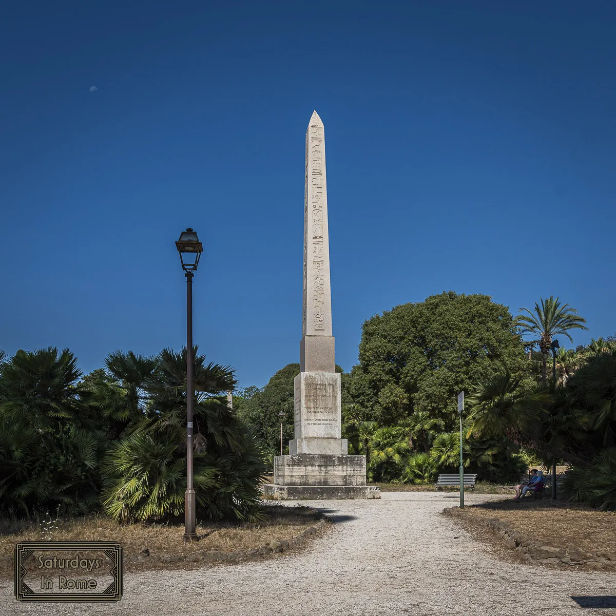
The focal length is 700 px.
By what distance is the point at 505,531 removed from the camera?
1041 centimetres

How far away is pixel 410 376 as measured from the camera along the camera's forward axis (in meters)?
37.8

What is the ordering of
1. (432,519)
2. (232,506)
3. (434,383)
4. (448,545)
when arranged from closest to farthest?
(448,545), (232,506), (432,519), (434,383)

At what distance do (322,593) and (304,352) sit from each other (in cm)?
1467

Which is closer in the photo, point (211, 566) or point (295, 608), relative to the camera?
point (295, 608)

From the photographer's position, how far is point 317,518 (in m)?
13.4

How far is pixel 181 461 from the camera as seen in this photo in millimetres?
11477

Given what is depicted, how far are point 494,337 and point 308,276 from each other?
18.9 m

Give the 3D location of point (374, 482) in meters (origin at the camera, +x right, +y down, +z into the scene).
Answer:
(3.04, 8.00, 32.03)

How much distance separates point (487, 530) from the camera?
37.3ft

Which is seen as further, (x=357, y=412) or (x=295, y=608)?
(x=357, y=412)

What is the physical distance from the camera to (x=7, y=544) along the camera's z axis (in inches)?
374

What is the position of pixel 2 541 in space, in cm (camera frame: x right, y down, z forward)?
(-428, 327, 982)

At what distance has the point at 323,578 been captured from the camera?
7.54 meters

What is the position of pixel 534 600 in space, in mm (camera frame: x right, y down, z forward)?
(2025, 2623, 6266)

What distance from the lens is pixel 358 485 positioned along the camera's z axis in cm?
2066

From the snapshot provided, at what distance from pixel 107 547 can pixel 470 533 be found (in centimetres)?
675

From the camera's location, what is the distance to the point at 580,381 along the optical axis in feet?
51.5

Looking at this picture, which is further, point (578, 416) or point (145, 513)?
point (578, 416)

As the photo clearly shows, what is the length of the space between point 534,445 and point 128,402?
8.62m

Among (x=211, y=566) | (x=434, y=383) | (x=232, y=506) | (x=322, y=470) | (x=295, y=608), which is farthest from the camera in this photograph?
(x=434, y=383)

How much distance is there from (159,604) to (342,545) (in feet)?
14.4

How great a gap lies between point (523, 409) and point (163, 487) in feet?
24.0
